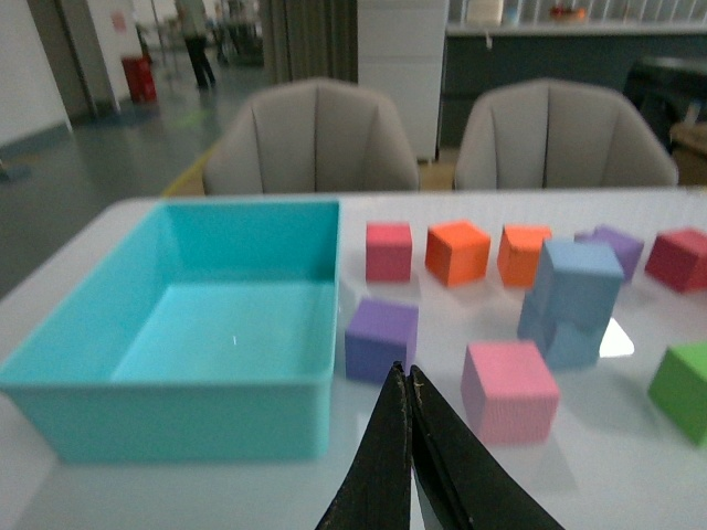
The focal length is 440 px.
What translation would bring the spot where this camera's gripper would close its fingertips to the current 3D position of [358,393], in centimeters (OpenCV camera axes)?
(-0.4, 9.6, 32.0)

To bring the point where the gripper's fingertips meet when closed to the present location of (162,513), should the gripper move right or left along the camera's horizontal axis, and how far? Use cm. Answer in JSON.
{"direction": "left", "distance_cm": 15.1}

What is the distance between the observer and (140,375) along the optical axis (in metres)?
0.444

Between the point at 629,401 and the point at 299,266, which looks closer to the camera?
the point at 629,401

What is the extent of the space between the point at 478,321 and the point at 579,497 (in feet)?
0.713

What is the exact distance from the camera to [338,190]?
1004 mm

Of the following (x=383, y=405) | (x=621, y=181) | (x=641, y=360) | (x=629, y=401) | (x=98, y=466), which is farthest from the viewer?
(x=621, y=181)

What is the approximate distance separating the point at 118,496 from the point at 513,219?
667 millimetres

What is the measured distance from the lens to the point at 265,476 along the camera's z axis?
0.350 metres

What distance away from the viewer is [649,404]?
0.405 m

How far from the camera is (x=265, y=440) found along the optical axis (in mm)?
337

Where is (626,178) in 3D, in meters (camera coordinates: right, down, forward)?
(0.585, -0.199, 0.934)

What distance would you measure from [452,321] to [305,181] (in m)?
0.597

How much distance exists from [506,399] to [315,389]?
0.148m

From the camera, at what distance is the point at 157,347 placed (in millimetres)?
480

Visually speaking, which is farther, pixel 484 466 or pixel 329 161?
pixel 329 161

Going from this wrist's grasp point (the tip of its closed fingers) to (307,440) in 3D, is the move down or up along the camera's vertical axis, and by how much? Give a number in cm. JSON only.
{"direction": "down", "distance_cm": 10.9}

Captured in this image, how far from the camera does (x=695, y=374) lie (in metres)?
0.355

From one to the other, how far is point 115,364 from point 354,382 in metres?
0.243

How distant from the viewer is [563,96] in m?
0.984

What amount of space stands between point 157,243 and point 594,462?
516 mm

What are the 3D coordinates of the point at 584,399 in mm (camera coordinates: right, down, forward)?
(218, 120, 412)

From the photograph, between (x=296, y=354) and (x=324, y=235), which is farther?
(x=324, y=235)

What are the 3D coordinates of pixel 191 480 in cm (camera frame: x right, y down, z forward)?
(-12.8, 16.6, 34.7)

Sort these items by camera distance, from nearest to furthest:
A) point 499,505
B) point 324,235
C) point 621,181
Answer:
point 499,505, point 324,235, point 621,181

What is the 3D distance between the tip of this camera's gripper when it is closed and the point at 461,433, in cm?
2.9

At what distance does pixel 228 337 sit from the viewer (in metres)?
0.496
